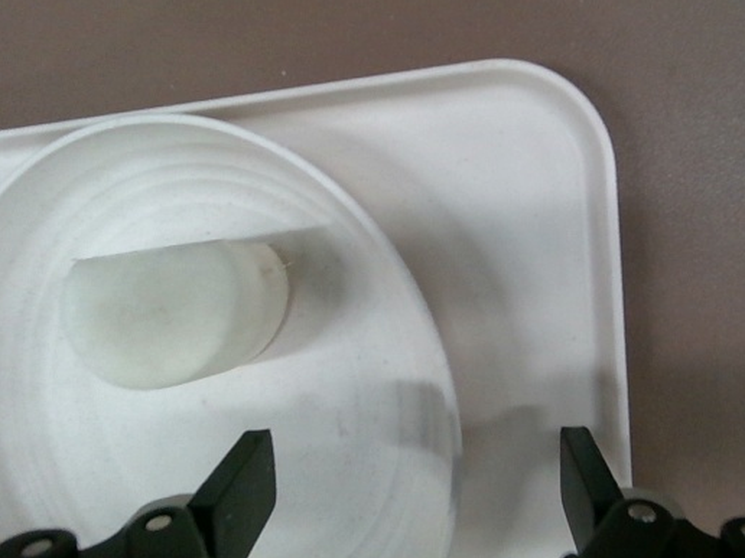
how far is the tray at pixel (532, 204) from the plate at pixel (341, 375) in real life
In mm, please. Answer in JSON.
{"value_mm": 86}
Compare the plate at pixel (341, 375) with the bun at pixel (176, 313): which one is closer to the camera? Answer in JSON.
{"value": "bun"}
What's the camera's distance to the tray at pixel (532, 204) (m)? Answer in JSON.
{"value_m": 0.17}
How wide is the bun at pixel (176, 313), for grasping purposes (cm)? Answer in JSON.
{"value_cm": 4}
